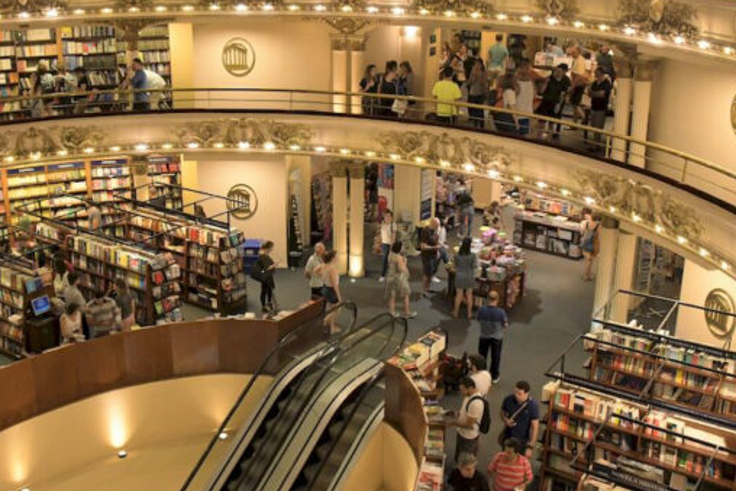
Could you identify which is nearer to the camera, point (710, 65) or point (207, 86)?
point (710, 65)

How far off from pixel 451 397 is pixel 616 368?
8.91ft

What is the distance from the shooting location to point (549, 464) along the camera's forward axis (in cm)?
1289

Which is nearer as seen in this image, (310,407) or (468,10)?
(310,407)

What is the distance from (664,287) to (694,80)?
16.6ft

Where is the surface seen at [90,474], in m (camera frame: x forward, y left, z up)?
(14.08, 4.26, -3.51)

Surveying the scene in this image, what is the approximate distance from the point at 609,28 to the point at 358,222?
729 cm

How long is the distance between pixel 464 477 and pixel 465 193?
479 inches

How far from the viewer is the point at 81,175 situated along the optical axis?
21042 mm

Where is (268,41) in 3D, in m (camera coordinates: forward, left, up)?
(20.73, 2.27, 4.67)

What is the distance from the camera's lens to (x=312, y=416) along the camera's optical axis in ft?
40.8

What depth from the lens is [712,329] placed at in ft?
52.3

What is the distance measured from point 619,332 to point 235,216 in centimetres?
993

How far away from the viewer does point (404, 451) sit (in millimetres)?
12543

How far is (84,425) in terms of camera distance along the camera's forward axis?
14.2m

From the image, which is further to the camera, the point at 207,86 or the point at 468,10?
the point at 207,86

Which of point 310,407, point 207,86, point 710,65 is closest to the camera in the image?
point 310,407

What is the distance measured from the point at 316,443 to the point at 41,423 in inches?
174

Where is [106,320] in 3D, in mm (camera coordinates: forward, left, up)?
(14810, 4247, -1223)

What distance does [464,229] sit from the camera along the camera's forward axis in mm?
22054

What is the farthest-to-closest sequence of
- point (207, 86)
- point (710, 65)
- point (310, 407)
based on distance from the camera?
point (207, 86)
point (710, 65)
point (310, 407)

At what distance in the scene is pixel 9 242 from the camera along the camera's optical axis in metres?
18.3

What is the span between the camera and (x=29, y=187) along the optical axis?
807 inches
